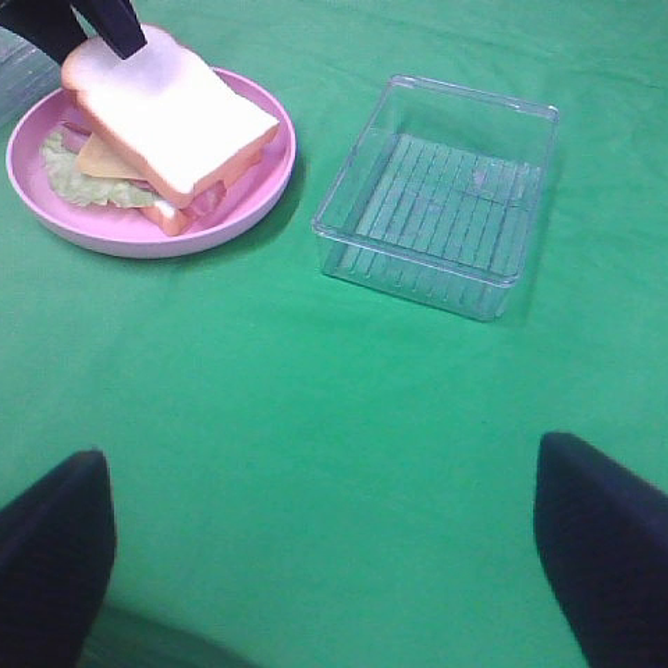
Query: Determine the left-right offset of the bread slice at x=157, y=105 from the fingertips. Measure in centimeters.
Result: 9.9 centimeters to the left
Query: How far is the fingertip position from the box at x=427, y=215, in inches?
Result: Around 16.2 inches
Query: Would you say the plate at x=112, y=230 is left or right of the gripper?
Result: Left
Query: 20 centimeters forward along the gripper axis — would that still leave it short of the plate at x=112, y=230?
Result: Yes
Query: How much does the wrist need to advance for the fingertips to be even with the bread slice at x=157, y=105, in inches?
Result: Around 15.8 inches
